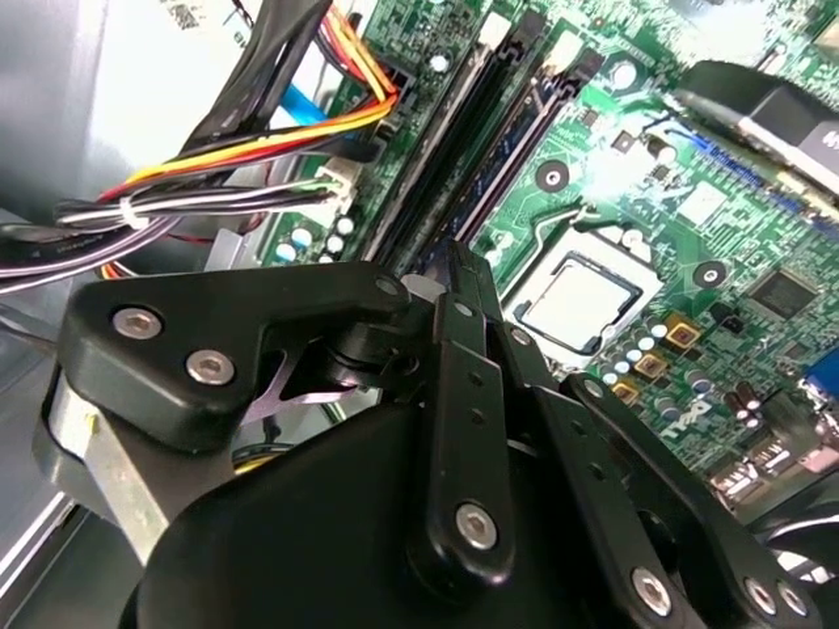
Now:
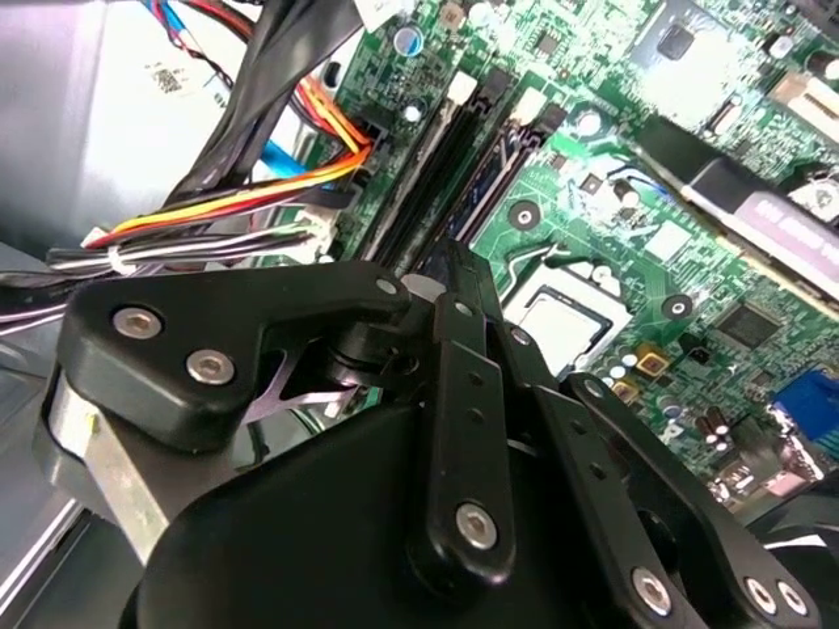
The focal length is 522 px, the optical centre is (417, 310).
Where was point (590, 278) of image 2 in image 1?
[620, 243]
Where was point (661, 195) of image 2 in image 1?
[698, 152]
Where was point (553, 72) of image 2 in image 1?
[587, 20]
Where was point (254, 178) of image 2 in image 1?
[275, 125]
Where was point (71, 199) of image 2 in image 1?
[77, 166]
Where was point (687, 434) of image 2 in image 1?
[715, 411]
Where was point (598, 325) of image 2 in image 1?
[627, 293]
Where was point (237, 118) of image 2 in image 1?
[262, 48]
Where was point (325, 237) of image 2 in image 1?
[346, 197]
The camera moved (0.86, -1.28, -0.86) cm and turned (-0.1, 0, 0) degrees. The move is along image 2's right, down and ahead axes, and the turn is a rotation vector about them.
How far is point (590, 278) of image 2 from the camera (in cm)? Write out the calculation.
Same point in image 1: (620, 243)
Lens distortion: small
With the camera's turn undone = (620, 243) rotated by (0.1, 0, 0) degrees = (620, 242)
Shift in y = 242 - 278 = -36 px
Pixels from centre = 242 - 310 = -68 px
Depth = (focal length * move down - pixels from centre * move ahead) / shift = (522 * (-1.28) - (-68) * (-0.86)) / (-36) = (-668.16 - 58.48) / (-36) = -726.64 / (-36) = 20.2 cm
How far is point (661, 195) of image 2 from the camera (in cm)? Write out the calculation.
Same point in image 1: (698, 152)
Lens distortion: small
With the camera's turn undone = (698, 152) rotated by (0.1, 0, 0) degrees = (698, 151)
Shift in y = 151 - 195 = -44 px
Pixels from centre = 151 - 310 = -159 px
Depth = (focal length * move down - pixels from centre * move ahead) / shift = (522 * (-1.28) - (-159) * (-0.86)) / (-44) = (-668.16 - 136.74) / (-44) = -804.9 / (-44) = 18.3 cm
